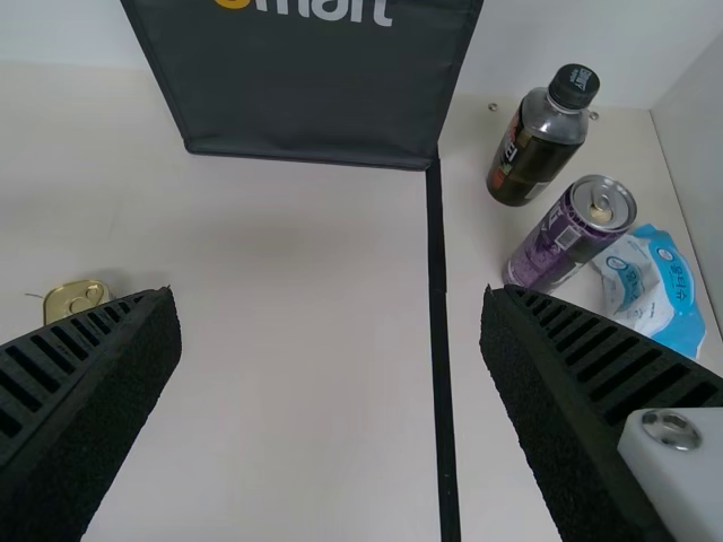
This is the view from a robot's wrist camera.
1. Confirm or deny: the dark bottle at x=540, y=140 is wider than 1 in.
yes
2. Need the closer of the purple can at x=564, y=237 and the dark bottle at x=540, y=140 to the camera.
the purple can
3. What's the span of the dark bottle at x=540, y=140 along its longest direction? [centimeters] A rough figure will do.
16 cm
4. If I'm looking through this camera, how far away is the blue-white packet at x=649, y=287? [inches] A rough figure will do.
17 in
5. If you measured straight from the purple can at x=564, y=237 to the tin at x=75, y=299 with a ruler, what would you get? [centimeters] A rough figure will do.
43 cm
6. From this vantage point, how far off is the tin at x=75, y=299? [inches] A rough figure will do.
16 in
